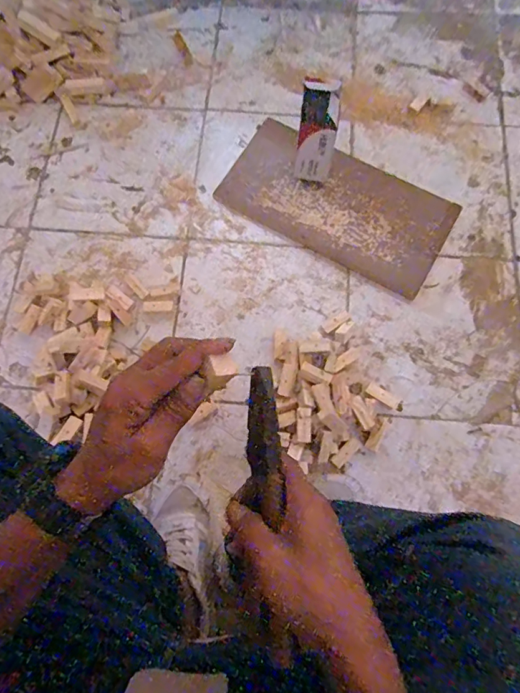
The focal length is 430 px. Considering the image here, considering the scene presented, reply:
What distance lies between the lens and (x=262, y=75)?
900mm

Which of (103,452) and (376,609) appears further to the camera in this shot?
(376,609)

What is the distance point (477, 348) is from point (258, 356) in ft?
1.24

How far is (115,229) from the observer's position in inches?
31.99

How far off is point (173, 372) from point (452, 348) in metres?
0.60

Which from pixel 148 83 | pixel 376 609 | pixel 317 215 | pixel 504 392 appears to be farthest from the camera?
pixel 148 83

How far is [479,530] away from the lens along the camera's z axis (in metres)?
0.32

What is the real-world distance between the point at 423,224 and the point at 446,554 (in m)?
0.62

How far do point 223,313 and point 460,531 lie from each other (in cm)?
53.2

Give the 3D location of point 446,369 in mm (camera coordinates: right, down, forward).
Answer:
(318, 40, 740)

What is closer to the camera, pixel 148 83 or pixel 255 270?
pixel 255 270

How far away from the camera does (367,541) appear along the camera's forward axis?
1.112 feet

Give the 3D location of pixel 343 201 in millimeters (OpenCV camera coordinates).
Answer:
(155, -268, 802)

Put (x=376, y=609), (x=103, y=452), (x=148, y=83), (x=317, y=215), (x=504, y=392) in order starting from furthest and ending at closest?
(x=148, y=83)
(x=317, y=215)
(x=504, y=392)
(x=376, y=609)
(x=103, y=452)

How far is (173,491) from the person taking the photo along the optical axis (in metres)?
0.65

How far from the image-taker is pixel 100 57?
0.89 meters

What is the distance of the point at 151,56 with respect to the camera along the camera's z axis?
0.91 m

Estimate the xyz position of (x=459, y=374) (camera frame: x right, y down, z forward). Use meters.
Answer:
(0.340, 0.047, 0.736)

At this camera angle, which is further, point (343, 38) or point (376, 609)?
point (343, 38)

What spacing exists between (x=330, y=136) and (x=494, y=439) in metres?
0.57

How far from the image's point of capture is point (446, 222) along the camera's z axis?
0.79m

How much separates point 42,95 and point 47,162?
0.15m

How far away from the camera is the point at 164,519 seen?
2.071 ft
